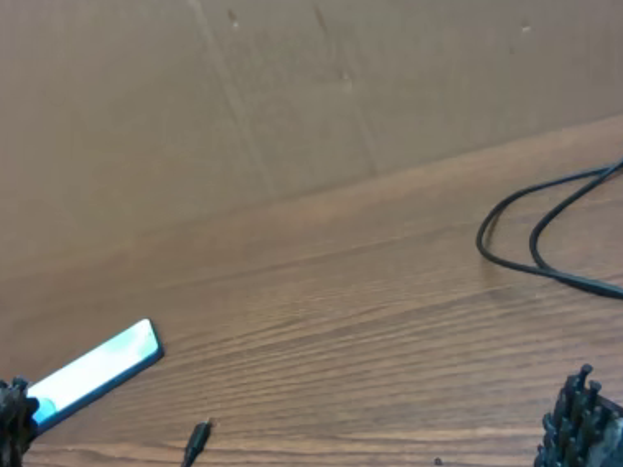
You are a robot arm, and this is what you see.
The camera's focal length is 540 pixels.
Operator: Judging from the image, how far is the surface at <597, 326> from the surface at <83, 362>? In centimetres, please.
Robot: 44.1 cm
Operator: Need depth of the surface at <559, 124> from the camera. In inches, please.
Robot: 22.1 in
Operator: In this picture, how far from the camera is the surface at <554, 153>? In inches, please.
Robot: 20.8 in
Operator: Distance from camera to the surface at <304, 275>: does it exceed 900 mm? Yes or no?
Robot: No
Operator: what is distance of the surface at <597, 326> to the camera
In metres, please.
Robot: 0.329 m
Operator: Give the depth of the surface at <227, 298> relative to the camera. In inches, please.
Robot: 20.9 in
